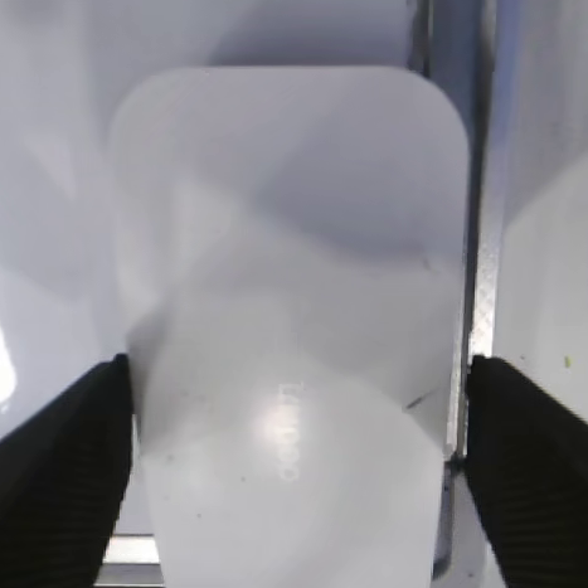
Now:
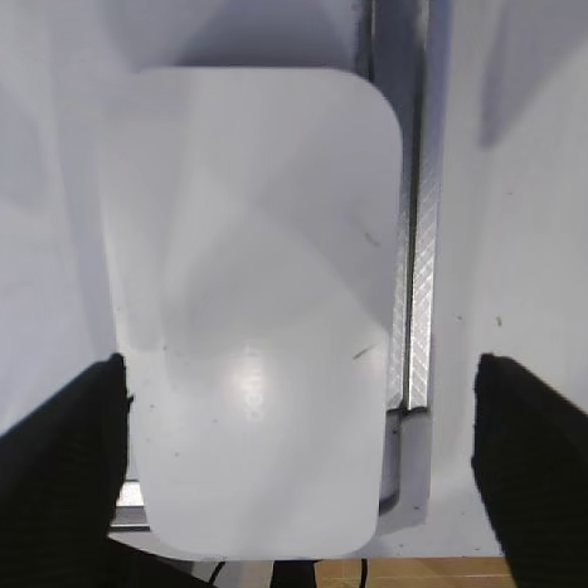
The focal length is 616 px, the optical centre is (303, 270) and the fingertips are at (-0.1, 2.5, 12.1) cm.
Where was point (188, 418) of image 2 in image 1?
[212, 473]
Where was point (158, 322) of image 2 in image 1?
[176, 358]
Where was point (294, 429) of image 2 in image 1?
[334, 489]
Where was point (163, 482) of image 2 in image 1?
[182, 546]
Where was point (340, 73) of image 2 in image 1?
[392, 75]
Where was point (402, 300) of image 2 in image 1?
[457, 338]
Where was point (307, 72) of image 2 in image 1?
[354, 74]
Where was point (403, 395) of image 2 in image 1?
[457, 446]
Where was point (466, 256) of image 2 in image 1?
[532, 287]
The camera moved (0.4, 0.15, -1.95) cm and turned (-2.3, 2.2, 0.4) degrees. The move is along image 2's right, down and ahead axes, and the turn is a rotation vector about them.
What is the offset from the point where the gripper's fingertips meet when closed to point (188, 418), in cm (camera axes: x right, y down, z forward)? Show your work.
Match in image 1: (212, 473)
Lens distortion: small
With the camera's turn undone = (212, 473) rotated by (2.3, -2.2, -0.4) degrees = (190, 448)
Disparity in y = 448 - 418 = 30 px
Pixels from centre = 448 - 270 = 178 px
Depth = (focal length * move down - pixels from centre * move ahead) / disparity = (616 * 0.15 - 178 * (-1.95)) / 30 = (92.4 - (-347.1)) / 30 = 439.5 / 30 = 14.7 cm
Right of the camera = (x - centre x) * depth / focal length = (188 - 303) * 14.7 / 616 = -2.7 cm
Down from the camera = (y - centre y) * depth / focal length = (418 - 270) * 14.7 / 616 = 3.5 cm
Offset = (right, down, depth) - fingertips = (-2.7, 3.5, 14.7) - (-0.1, 2.5, 12.1) = (-2.6, 1.0, 2.6) cm
Is that point where the fingertips would close? no
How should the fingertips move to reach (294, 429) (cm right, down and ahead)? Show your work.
Match in image 1: (334, 489)
Lens distortion: small
With the camera's turn undone = (334, 489) rotated by (2.3, -2.2, -0.4) degrees = (311, 461)
Disparity in y = 461 - 429 = 32 px
Pixels from centre = 461 - 270 = 191 px
Depth = (focal length * move down - pixels from centre * move ahead) / disparity = (616 * 0.15 - 191 * (-1.95)) / 32 = (92.4 - (-372.45)) / 32 = 464.85 / 32 = 14.5 cm
Right of the camera = (x - centre x) * depth / focal length = (294 - 303) * 14.5 / 616 = -0.2 cm
Down from the camera = (y - centre y) * depth / focal length = (429 - 270) * 14.5 / 616 = 3.7 cm
Offset = (right, down, depth) - fingertips = (-0.2, 3.7, 14.5) - (-0.1, 2.5, 12.1) = (-0.1, 1.2, 2.4) cm
Is that point where the fingertips would close? no
